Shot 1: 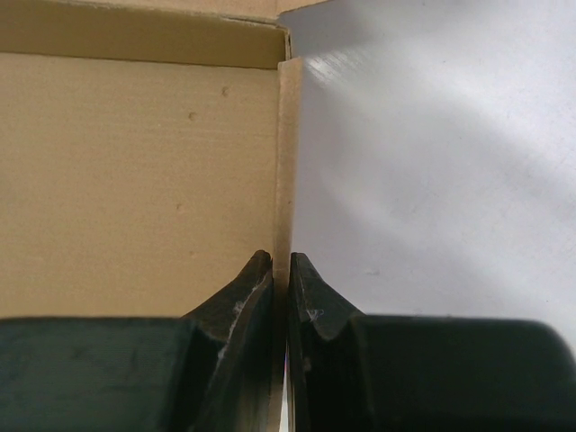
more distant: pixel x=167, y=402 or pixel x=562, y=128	pixel x=562, y=128
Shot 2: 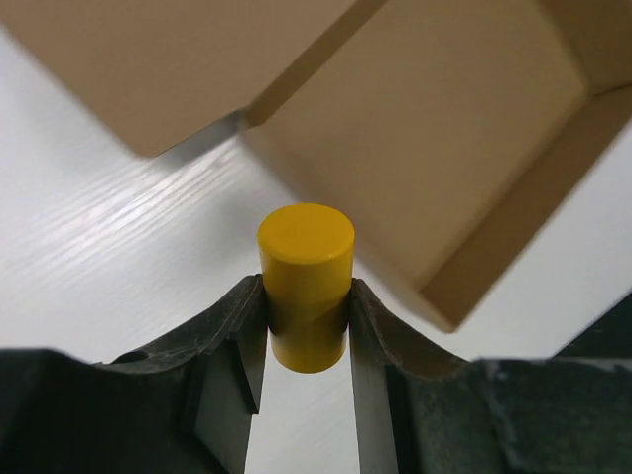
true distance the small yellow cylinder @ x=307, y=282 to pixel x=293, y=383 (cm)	21
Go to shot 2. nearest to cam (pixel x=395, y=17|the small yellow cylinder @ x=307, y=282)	small yellow cylinder @ x=307, y=282
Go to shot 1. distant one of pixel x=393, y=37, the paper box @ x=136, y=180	paper box @ x=136, y=180
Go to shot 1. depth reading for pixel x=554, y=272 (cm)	16
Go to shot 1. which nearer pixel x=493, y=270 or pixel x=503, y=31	pixel x=503, y=31
